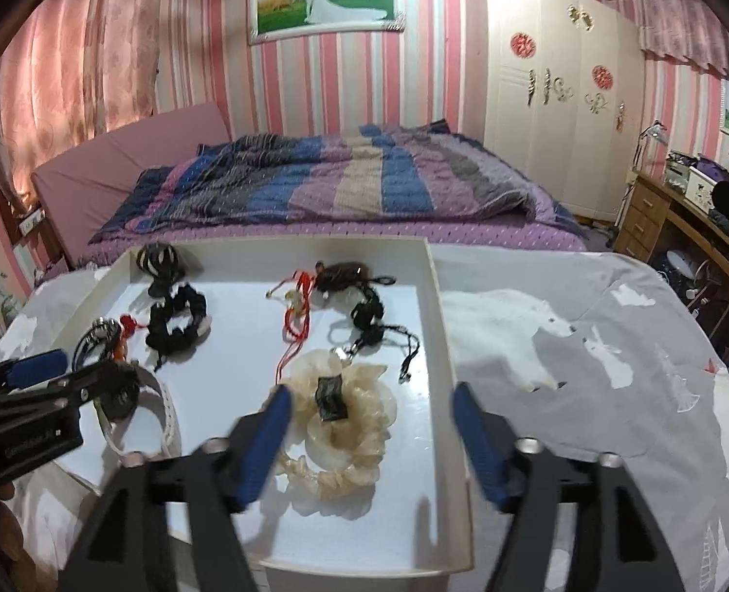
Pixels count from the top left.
Q: From where the camera stands, is the spot at (216, 334) or the cream scrunchie at (343, 416) closer?
A: cream scrunchie at (343, 416)
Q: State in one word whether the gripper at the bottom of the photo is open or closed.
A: Open
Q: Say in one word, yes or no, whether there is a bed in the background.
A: Yes
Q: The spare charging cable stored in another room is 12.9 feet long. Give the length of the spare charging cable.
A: 12.9 feet
Q: From where this photo was taken, how far away is the spot at (380, 453) in meters? Number only.
A: 0.126
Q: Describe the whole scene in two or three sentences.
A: A white, shallow box holding hair ties and other small accessories sits on a table covered with a grey and white patterned cloth. Black gripper fingers with blue pads reach in from the bottom, and part of another similar device shows at the left. Behind the table are a bed with a striped quilt, a cream wardrobe, a wooden desk and pink striped wallpaper.
